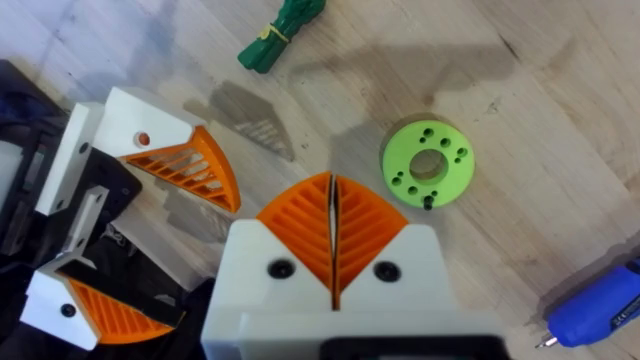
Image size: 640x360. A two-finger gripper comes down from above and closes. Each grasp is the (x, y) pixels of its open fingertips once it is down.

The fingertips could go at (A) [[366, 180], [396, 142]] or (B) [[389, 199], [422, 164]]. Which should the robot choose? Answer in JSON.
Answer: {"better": "B", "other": "finger_hits_object"}

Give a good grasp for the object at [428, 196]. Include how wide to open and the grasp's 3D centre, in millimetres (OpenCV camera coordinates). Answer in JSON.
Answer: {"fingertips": [[427, 160], [474, 132]], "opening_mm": 52, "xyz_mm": [127, -28, 370]}

